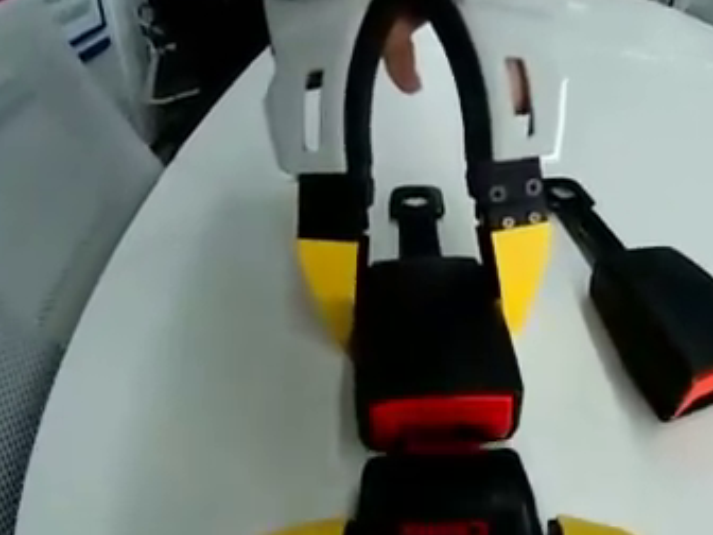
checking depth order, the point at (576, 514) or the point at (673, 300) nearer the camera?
the point at (576, 514)
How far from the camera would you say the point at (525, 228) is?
14.0 centimetres
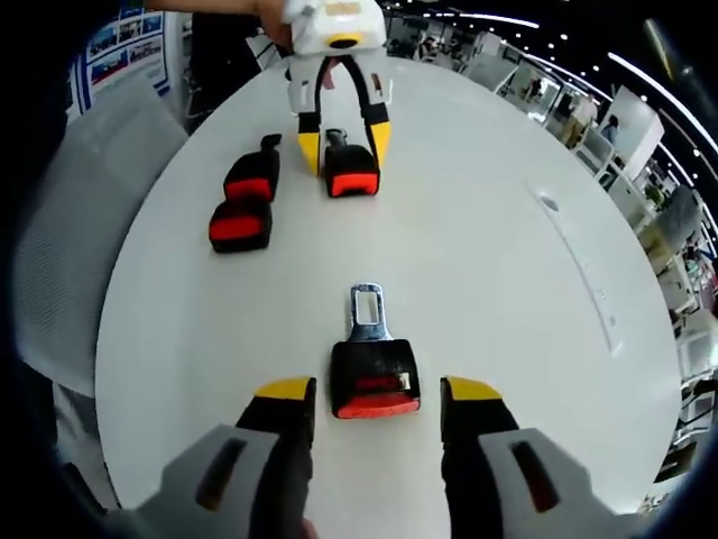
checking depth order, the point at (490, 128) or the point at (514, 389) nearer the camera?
the point at (514, 389)
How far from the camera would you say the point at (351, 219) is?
20.8 centimetres
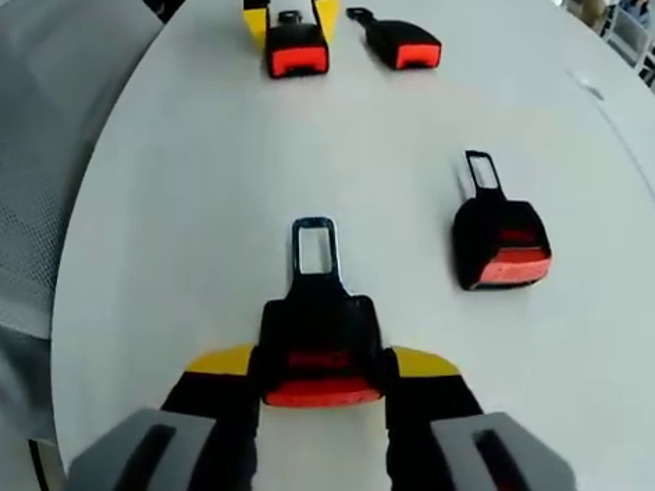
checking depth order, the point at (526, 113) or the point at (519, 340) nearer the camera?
the point at (519, 340)
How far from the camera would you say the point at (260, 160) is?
17.2 centimetres
